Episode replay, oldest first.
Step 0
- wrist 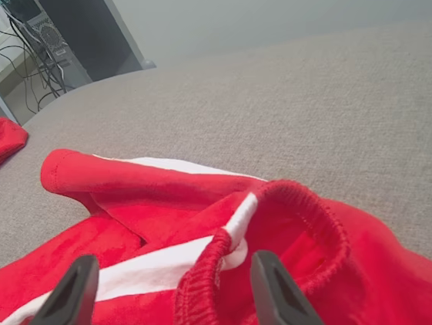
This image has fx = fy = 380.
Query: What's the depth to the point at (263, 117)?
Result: Approximately 0.315 m.
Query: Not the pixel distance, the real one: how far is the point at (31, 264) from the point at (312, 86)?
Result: Approximately 0.259 m.
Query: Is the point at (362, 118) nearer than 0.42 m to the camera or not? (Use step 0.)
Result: Yes.
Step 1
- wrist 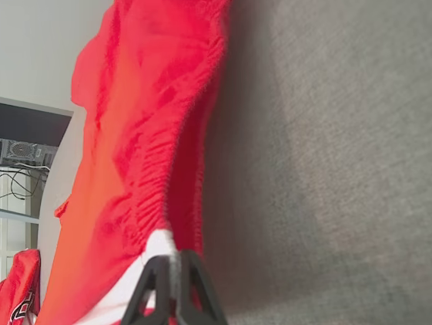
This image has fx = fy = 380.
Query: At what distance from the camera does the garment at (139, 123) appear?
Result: Approximately 0.171 m.
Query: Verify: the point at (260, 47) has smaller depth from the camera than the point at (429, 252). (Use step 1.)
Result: No.
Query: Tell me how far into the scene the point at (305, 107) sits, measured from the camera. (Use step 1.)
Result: Approximately 0.158 m.
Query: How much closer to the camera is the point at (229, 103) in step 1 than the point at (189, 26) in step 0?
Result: 0.544 m.
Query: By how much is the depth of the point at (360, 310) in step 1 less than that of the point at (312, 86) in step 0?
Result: 0.200 m.
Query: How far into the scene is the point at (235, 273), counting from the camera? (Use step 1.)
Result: Approximately 0.176 m.
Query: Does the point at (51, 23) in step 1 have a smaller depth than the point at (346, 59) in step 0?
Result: No.
